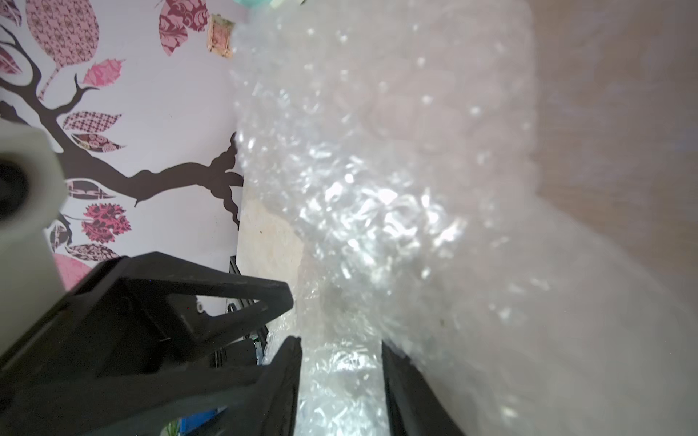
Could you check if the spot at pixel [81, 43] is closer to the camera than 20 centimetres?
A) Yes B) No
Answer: B
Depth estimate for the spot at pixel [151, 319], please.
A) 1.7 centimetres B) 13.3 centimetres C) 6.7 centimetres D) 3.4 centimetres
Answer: B
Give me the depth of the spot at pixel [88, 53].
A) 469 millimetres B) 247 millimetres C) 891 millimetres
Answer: A
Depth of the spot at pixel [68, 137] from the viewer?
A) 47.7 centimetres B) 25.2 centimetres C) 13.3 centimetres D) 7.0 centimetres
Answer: A
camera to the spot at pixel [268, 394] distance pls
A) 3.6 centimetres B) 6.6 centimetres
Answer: B
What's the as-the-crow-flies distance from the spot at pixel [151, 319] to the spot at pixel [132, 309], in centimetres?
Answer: 1.2 centimetres.
